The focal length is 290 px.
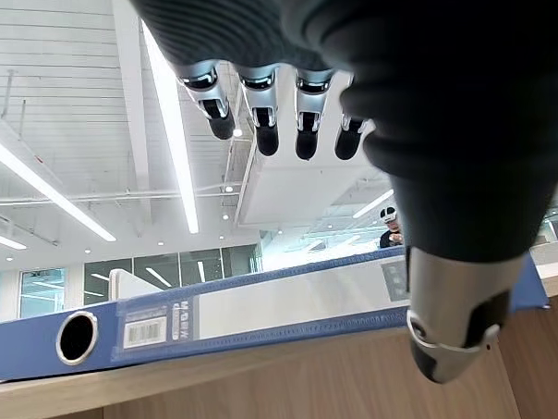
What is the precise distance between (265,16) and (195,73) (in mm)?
46

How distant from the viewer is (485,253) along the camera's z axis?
0.06m

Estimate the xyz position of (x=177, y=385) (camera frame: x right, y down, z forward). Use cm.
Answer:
(-5.6, 9.8, 15.7)

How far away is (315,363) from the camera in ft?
1.63

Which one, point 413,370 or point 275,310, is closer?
point 275,310

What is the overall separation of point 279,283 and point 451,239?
0.10 meters

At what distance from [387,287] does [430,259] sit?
0.07m

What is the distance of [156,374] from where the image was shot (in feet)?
0.52

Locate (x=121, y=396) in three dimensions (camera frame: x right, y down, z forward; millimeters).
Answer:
(-85, 101, 153)

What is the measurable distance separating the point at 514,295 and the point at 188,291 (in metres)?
0.16

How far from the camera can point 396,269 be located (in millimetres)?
132

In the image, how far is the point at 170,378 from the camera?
0.16 meters

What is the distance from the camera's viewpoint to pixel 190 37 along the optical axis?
0.278 feet

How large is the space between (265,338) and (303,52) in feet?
0.39

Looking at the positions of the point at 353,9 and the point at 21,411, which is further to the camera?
the point at 21,411

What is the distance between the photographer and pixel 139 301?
6.23 inches

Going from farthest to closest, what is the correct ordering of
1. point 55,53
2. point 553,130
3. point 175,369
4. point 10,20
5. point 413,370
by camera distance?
point 55,53 > point 10,20 > point 413,370 > point 175,369 > point 553,130

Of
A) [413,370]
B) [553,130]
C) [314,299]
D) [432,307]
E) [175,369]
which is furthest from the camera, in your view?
[413,370]

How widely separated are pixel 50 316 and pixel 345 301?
167 mm

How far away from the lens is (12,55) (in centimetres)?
224.5

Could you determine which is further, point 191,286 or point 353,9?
point 191,286

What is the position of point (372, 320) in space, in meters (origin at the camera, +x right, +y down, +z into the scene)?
(0.042, 0.050, 0.126)

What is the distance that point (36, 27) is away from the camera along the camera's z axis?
2.11m
